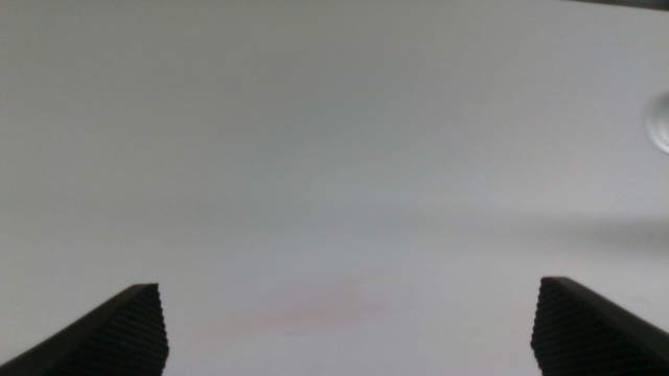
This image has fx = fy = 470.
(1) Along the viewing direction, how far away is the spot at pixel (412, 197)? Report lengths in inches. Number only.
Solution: 14.2
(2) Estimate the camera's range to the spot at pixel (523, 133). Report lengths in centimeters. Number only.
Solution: 37.7
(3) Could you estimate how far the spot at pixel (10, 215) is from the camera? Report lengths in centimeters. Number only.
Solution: 33.5
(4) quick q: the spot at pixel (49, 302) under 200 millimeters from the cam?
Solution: no
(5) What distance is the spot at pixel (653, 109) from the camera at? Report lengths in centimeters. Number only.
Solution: 38.9
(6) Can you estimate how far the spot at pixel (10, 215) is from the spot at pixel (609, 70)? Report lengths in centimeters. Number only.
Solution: 47.5
